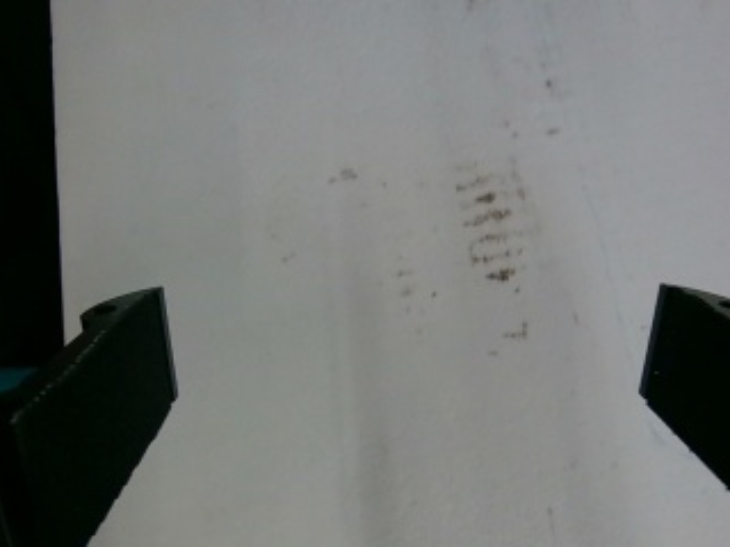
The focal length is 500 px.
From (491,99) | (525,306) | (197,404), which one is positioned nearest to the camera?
(197,404)

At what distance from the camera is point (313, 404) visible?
261 mm

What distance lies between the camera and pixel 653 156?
30.1 centimetres

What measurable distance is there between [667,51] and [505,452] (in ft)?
0.88

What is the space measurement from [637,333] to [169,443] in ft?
0.85

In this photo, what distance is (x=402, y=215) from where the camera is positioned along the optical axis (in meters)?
0.28

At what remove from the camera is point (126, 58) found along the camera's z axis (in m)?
0.29

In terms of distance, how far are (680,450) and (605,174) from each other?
159 mm

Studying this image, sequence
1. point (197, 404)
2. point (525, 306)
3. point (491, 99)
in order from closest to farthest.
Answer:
1. point (197, 404)
2. point (525, 306)
3. point (491, 99)

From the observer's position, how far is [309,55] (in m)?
0.30

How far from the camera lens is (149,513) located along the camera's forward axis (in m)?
0.25

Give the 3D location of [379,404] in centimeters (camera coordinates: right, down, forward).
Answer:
(0.8, 6.9, 26.3)

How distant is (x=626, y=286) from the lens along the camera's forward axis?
11.19 inches

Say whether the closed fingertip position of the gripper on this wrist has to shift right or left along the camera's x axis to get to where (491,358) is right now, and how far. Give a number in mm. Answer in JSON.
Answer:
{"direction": "right", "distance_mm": 63}

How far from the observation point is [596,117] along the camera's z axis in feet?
1.00

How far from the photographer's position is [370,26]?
30.6 centimetres

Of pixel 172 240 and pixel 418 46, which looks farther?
pixel 418 46

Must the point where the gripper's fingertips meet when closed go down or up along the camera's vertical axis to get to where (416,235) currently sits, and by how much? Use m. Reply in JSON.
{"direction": "up", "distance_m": 0.028}

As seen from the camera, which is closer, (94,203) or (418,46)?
(94,203)

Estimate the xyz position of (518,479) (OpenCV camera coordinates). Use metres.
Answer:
(0.080, 0.108, 0.260)

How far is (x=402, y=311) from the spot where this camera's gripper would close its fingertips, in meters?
0.16

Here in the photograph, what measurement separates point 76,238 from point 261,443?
0.15m

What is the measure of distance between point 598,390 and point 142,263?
0.850ft

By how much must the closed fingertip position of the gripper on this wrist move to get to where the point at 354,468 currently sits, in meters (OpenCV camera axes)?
(-0.011, 0.094, 0.143)

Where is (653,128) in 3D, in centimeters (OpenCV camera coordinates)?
(17.6, -8.9, 30.5)

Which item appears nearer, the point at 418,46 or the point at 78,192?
the point at 78,192

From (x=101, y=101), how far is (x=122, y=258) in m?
0.10
